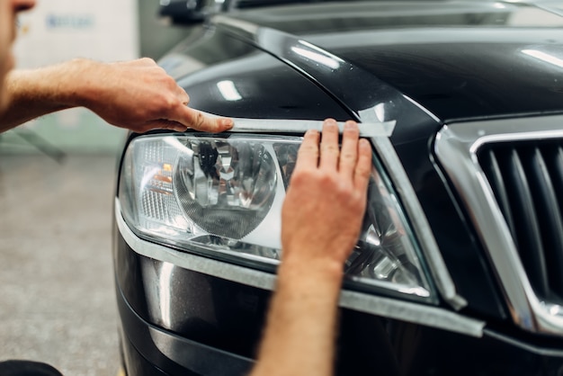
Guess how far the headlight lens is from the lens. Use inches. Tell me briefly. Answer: Around 45.4 inches.
